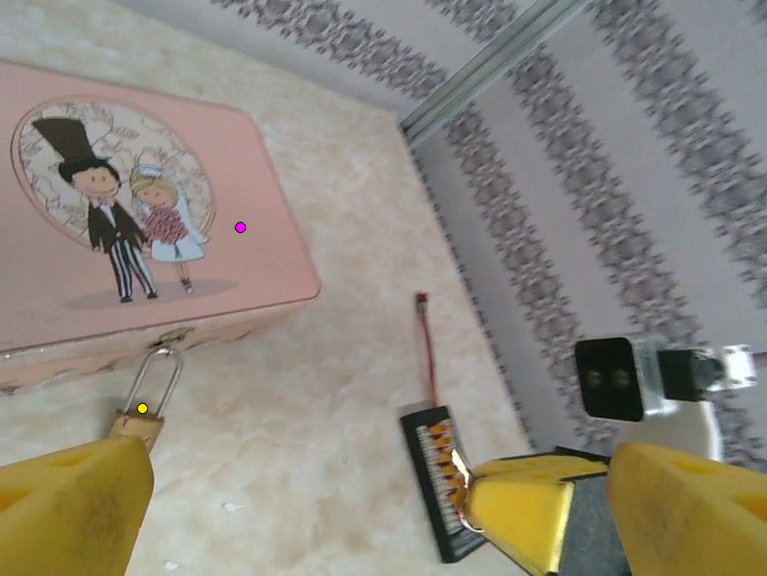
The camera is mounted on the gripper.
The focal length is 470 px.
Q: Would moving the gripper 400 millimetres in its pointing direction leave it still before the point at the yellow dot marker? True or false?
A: False.
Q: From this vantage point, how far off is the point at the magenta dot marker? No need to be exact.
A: 340 millimetres.
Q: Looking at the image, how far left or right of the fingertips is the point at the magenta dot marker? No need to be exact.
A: 100 millimetres to the left.
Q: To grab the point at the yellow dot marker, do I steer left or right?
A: Left.
